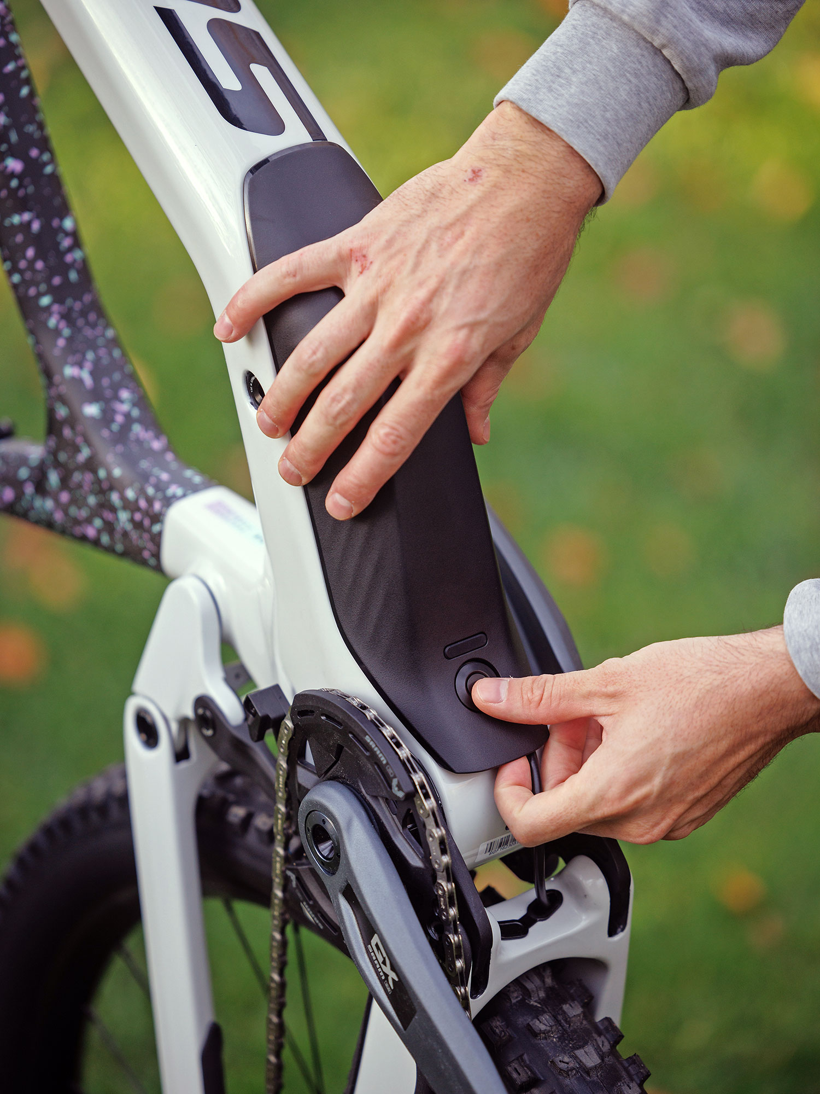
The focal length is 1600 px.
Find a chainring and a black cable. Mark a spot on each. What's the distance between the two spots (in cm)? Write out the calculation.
Chainring: at (388, 806), depth ≈ 70.0 cm
Black cable: at (540, 848), depth ≈ 74.1 cm
Gap in the image plane ≈ 7.4 cm
Depth gap = 74.1 − 70.0 = 4.1 cm
Straight-line distance = √(gap in the image plane² + depth gap²) = √(7.4² + 4.1²) = 8.5 cm
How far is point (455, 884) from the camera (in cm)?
68.3
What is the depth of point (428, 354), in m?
0.688
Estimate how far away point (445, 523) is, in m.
0.715
